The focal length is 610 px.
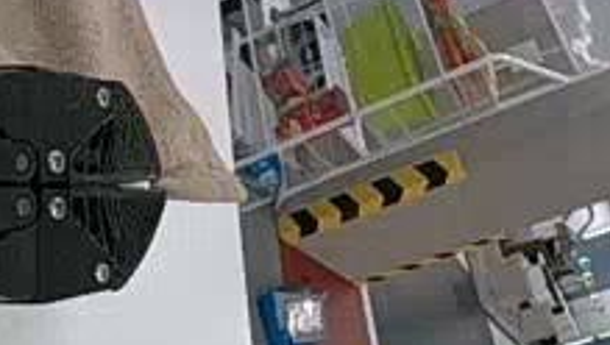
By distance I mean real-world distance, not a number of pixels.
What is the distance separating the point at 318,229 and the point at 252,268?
1.275 ft

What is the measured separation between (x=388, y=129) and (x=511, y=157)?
698 millimetres

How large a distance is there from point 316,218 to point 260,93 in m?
0.767

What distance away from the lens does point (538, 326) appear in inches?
302.33

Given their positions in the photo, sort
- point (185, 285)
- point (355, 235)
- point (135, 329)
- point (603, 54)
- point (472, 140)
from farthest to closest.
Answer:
1. point (355, 235)
2. point (472, 140)
3. point (603, 54)
4. point (185, 285)
5. point (135, 329)

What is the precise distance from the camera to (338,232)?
2.579 meters

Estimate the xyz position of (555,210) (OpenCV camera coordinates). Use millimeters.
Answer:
(1147, 172, 2659)

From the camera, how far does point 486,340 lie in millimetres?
5847

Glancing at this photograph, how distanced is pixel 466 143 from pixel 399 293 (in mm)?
1851

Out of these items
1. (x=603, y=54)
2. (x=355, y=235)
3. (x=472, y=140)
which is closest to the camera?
(x=603, y=54)

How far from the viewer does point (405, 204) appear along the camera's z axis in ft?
8.023

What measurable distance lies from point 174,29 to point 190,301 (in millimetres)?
264

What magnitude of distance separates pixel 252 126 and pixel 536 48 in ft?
3.771

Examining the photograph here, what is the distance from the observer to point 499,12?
2463 millimetres

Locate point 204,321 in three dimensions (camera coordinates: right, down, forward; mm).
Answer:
(-70, 107, 439)

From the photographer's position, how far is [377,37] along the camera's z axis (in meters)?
1.797

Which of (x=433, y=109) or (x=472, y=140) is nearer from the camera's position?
(x=433, y=109)

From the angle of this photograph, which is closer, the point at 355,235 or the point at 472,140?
the point at 472,140

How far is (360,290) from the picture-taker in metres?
3.209

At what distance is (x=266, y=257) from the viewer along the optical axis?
7.696 feet

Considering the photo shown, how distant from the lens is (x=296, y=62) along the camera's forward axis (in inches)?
75.85

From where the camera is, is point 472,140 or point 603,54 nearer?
point 603,54

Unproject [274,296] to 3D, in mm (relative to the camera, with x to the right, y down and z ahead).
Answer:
(-102, 436, 2139)
